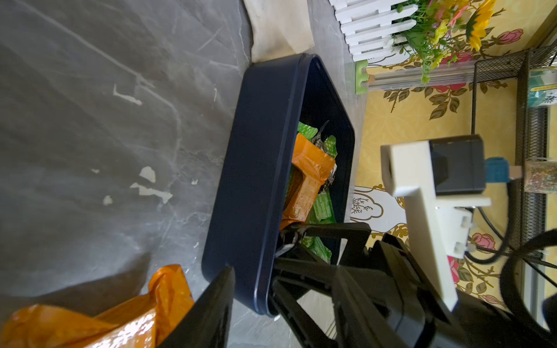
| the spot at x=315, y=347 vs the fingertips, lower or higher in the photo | Lower. |
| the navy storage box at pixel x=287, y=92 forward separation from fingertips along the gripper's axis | 86 millimeters. |
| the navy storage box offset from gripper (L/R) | Right 5 millimeters. |
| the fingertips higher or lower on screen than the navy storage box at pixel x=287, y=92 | Lower. |
